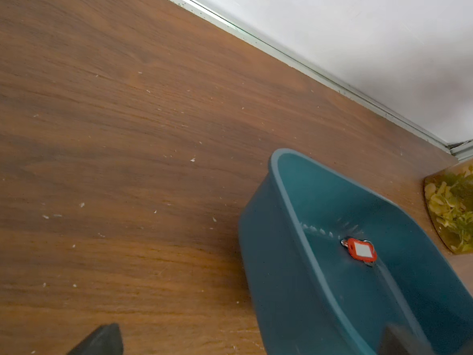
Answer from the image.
* **the orange-red tag ahead of fingertips along the tool axis (m):** 0.19
* **the orange-red tag offset from gripper (L/R) (m):** right: 0.14
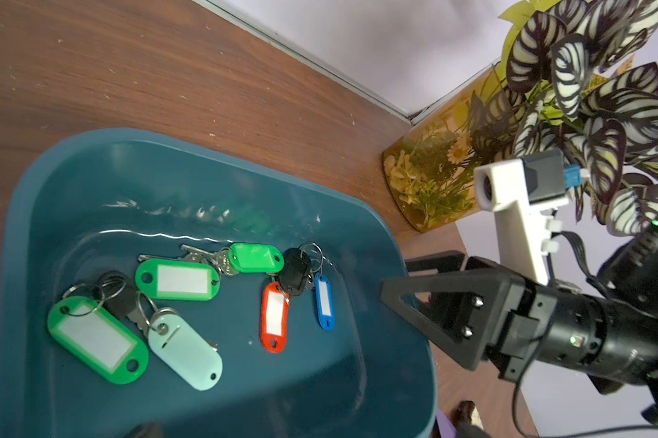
* **the plant at pixel x=610, y=120 ahead of fingertips along the tool axis (m):** 0.22
* **the green-tagged key at pixel x=253, y=258 offset from gripper (L/R) (m):** left: 0.03
